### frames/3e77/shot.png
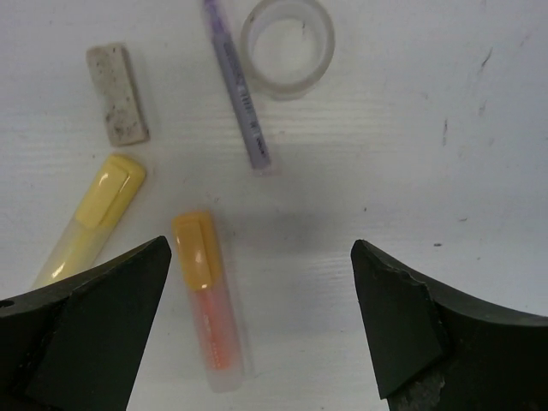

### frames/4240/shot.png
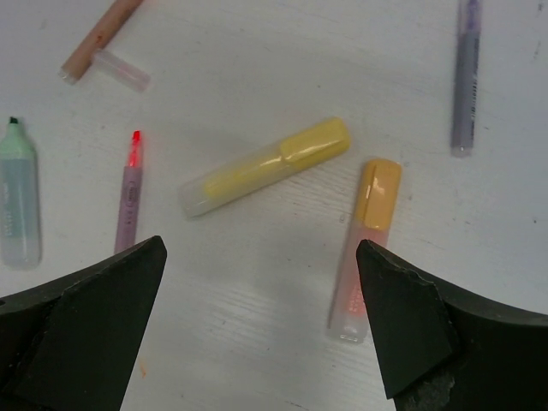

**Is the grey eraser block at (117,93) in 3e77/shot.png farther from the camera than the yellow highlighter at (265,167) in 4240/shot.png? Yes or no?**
no

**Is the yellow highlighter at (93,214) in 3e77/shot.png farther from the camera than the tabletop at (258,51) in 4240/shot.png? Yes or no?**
no

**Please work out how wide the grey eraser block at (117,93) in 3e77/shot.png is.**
19 mm

